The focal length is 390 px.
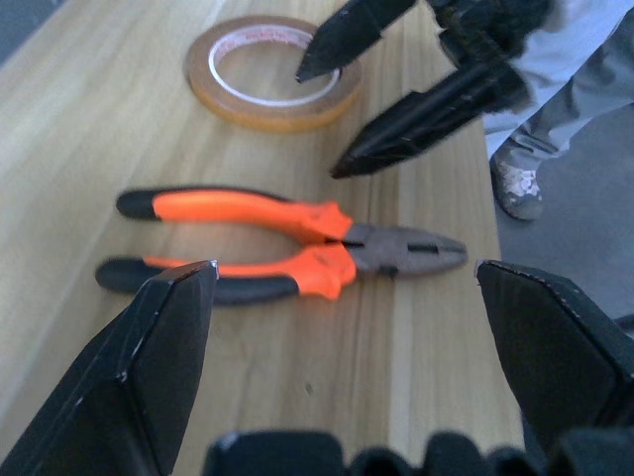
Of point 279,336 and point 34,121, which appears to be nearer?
point 279,336

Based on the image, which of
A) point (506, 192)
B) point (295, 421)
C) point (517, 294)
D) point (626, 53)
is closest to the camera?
point (517, 294)

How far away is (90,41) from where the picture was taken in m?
0.243

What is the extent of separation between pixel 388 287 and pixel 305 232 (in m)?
0.046

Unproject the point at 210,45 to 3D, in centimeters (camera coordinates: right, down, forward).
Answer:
(-6.6, -12.3, 24.2)

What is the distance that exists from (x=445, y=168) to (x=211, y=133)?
134 mm

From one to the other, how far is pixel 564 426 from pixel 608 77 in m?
1.016

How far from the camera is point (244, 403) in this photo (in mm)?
146

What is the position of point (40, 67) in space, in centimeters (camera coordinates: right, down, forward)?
(-16.2, -10.1, 22.5)

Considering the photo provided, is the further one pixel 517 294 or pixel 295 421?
pixel 295 421

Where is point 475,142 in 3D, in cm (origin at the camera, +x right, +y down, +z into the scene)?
(9.9, -6.1, 24.1)

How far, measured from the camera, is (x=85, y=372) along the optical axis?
2.37 inches

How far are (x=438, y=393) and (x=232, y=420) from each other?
0.082 meters

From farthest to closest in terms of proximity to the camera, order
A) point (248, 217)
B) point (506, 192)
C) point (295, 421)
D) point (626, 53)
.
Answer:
point (506, 192) → point (626, 53) → point (248, 217) → point (295, 421)

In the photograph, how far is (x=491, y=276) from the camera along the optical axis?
99 millimetres

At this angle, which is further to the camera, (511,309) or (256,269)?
(256,269)

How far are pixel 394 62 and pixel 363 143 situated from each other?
0.454 feet

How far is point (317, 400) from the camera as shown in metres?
0.151

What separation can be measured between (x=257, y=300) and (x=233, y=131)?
10.8 cm

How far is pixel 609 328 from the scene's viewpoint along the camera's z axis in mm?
66

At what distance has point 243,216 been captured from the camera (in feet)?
0.586

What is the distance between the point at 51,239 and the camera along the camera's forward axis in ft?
0.560

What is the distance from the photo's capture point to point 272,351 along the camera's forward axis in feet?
0.517
